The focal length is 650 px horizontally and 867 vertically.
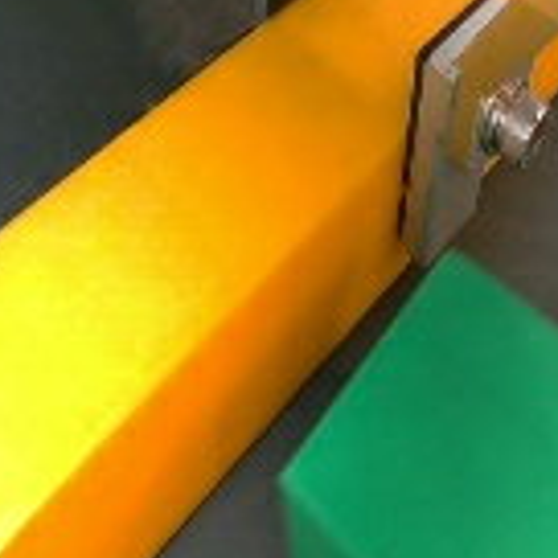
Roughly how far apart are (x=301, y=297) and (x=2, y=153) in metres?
0.085

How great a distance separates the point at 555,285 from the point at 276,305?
74 mm

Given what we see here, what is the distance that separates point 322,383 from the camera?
0.139m

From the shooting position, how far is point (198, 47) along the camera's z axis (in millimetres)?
182

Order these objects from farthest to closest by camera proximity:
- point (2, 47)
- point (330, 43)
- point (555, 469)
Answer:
point (2, 47), point (330, 43), point (555, 469)

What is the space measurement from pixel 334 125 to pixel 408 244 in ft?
0.082

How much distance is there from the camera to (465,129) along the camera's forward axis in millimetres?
110

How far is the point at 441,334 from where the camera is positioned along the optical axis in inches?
4.14

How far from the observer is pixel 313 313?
122 mm

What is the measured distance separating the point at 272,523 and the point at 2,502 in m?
0.052

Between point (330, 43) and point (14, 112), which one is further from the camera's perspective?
point (14, 112)

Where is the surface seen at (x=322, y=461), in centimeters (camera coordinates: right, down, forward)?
(0.7, 2.0, 9.6)

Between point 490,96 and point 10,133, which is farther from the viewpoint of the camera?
point 10,133

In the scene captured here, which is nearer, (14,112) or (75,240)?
(75,240)

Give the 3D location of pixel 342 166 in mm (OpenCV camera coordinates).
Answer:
(11, -15, 114)

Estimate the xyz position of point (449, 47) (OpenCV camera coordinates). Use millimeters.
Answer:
(28, -29, 105)

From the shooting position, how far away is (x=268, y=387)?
0.402 ft

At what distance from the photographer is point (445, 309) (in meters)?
0.107

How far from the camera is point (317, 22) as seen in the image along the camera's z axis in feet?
0.434

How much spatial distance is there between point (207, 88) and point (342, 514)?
0.066 meters

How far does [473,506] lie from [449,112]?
0.158 ft

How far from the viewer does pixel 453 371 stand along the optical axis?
0.333 ft

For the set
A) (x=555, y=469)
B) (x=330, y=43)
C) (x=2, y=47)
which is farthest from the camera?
(x=2, y=47)
